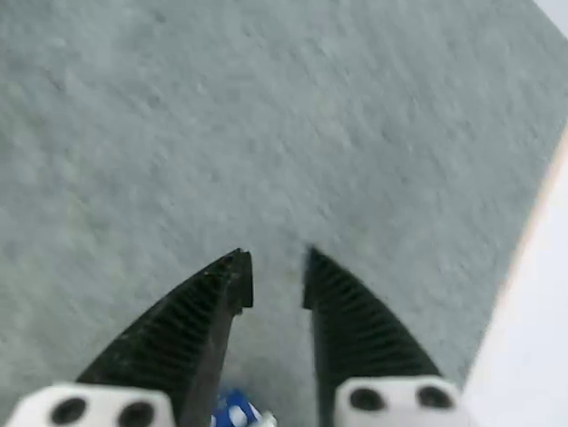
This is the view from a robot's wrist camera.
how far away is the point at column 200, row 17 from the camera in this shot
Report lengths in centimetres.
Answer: 26 centimetres
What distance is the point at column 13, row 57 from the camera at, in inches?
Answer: 9 inches
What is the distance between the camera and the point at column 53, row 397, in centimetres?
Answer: 7 centimetres
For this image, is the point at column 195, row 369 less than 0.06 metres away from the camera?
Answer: no
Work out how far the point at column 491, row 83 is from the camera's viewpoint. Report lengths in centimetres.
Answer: 35 centimetres
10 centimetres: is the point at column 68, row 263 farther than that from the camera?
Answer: yes
